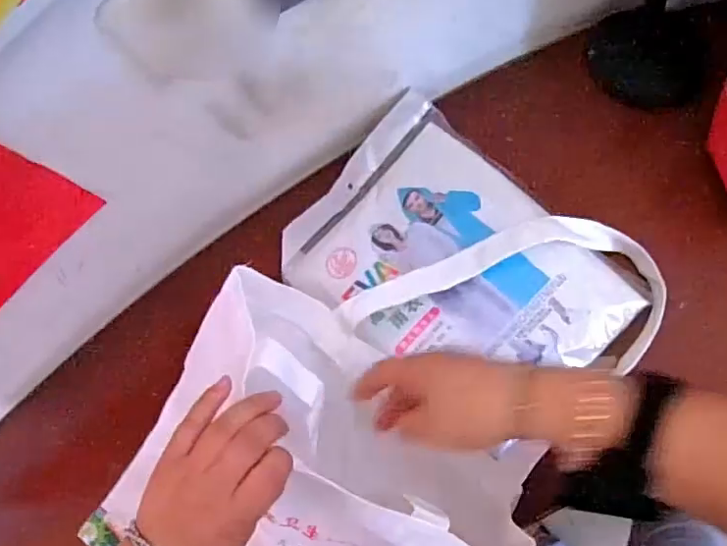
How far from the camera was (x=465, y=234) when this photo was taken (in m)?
0.474

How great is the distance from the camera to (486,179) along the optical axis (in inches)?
18.99

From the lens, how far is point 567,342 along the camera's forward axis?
0.432 metres

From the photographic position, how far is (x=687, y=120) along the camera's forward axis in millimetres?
498

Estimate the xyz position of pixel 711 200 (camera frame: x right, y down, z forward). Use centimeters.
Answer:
(29.3, -7.5, 45.8)

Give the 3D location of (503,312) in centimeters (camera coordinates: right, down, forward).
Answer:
(10.5, 2.9, 44.6)

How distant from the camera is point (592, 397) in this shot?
0.293m

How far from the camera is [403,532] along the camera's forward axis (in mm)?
339

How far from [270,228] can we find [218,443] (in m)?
0.339

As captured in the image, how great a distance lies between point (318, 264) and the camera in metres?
0.519

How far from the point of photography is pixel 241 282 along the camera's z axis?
429 millimetres

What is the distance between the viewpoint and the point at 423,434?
36.6 cm

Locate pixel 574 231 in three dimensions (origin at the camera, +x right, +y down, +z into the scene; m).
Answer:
(0.162, -0.036, 0.451)

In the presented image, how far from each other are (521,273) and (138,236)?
0.334 metres
